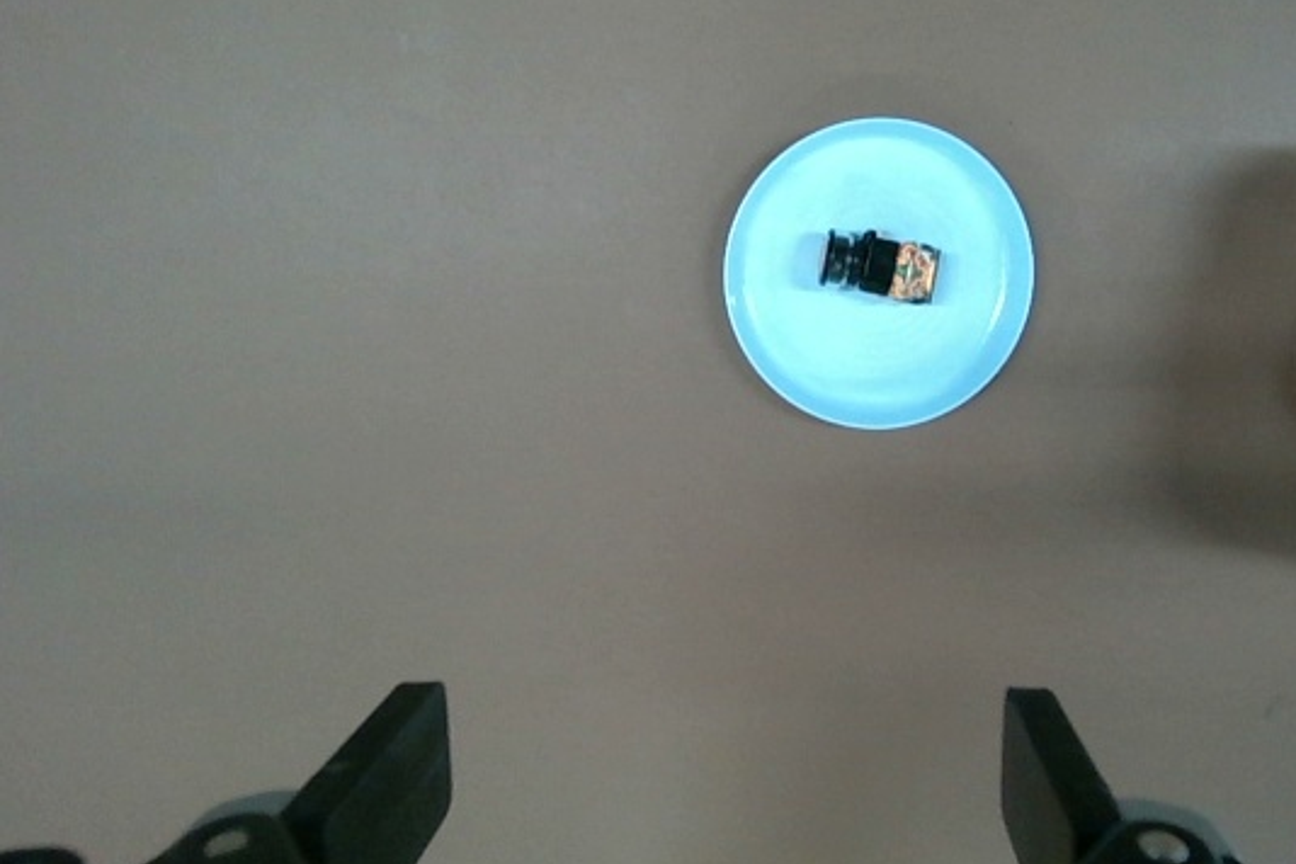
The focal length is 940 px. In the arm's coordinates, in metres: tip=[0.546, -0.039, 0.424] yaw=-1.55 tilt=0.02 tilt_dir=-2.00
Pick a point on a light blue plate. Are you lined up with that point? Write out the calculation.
Light blue plate: pixel (860, 360)
Where the gripper would land: (759, 418)
Offset right in the picture ≈ 0.064 m
Offset up in the picture ≈ 0.036 m
Picture right, in the arm's axes = (cos(yaw), sin(yaw)) = (cos(-1.55), sin(-1.55)) = (0.021, -1.000)
Picture up, in the arm's axes = (-sin(yaw), cos(yaw)) = (1.000, 0.021)
Move = offset right × picture right + offset up × picture up = 0.064 × (0.021, -1.000) + 0.036 × (1.000, 0.021) = (0.037, -0.063) m
Goal = tip + move = (0.546, -0.039) + (0.037, -0.063) = (0.583, -0.102) m
Distance to move = √(0.037² + (-0.063)²) = 0.073 m
Lined up (within 0.02 m)? 0.073 ≥ 0.02, so no
